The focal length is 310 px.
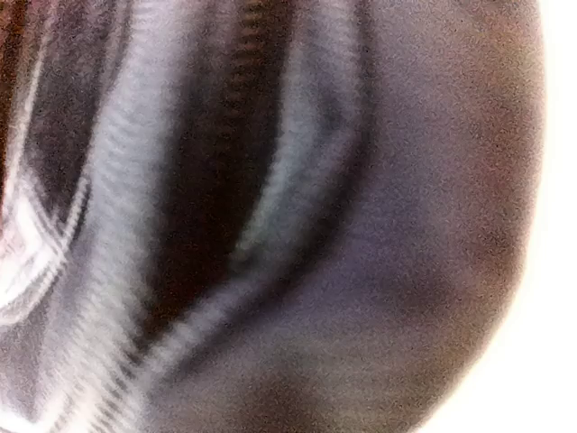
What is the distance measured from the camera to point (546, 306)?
0.236 feet
